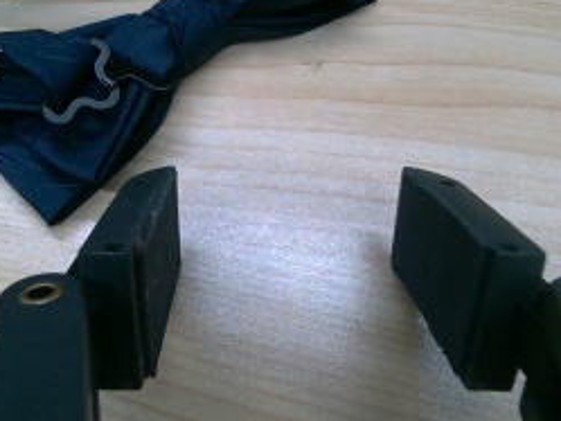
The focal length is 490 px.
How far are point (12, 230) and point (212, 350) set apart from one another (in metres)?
0.054

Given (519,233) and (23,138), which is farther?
(23,138)

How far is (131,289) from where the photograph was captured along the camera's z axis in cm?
6.6

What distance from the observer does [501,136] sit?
130mm

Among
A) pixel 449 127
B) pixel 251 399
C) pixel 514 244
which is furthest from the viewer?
pixel 449 127

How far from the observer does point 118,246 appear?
0.067m

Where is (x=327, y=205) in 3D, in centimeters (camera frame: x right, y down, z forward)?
(1.1, -0.1, 11.8)

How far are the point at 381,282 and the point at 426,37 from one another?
0.258 ft

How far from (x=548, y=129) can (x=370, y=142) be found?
0.157 ft

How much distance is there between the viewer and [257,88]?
13.3cm

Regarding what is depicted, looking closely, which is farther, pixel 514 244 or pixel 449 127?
pixel 449 127

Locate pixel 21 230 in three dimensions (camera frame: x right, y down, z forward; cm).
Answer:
(-6.0, 0.5, 10.9)

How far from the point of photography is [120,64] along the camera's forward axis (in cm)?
11.1

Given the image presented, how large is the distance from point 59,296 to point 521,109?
12.5cm

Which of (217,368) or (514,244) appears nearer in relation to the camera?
(514,244)

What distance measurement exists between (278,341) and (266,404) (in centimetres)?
1.2

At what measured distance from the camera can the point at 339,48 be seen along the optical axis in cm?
14.2

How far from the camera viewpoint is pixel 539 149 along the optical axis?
0.129 m

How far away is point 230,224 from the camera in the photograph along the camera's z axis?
114mm

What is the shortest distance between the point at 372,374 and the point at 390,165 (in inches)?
2.00

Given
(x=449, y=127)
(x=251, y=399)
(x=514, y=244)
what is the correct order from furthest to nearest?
(x=449, y=127) → (x=251, y=399) → (x=514, y=244)

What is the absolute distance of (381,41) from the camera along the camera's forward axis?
0.144 meters

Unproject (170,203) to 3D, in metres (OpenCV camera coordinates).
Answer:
(-0.020, -0.001, 0.088)
